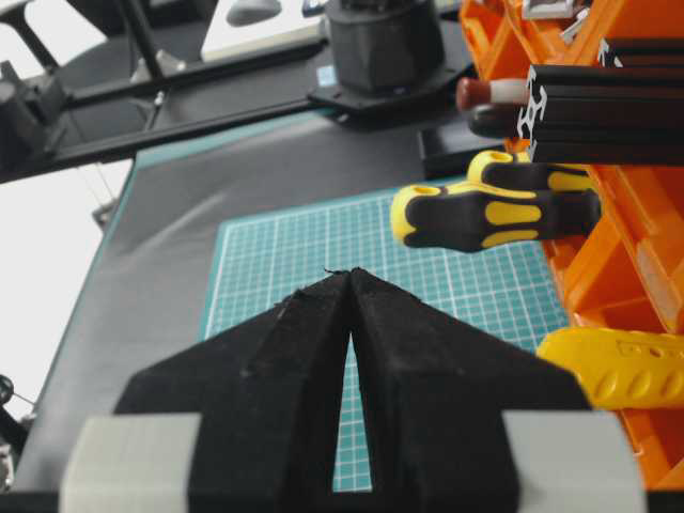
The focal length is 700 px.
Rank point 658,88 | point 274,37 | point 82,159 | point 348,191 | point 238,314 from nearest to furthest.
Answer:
1. point 658,88
2. point 238,314
3. point 348,191
4. point 82,159
5. point 274,37

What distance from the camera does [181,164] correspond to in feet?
2.41

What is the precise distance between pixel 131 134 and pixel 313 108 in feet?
0.70

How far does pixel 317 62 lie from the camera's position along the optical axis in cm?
79.6

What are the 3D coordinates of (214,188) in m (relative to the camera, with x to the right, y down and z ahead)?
(-0.122, -0.077, 0.688)

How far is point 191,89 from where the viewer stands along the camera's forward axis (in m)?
0.87

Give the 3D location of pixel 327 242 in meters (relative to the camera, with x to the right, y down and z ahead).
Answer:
(-0.008, -0.020, 0.579)

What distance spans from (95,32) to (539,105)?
68.31 inches

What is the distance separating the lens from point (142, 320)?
0.57 meters

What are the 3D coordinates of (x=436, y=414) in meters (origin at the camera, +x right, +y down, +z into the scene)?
(0.010, 0.015, 0.071)

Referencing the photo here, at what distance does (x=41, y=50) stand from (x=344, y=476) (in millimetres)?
1571

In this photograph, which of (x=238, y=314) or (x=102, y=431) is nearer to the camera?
(x=102, y=431)

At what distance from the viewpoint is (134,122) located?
2.839ft

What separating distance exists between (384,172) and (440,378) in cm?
57.6

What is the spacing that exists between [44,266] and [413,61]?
0.41 metres

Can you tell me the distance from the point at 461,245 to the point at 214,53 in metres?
0.80

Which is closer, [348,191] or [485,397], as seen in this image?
[485,397]

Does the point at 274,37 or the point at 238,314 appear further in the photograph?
the point at 274,37

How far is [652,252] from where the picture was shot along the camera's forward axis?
16.5 centimetres

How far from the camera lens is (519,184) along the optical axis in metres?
0.32

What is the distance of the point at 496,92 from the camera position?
1.252 feet

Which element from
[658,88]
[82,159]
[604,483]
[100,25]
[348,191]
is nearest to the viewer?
[604,483]

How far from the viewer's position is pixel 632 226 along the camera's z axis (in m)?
0.18
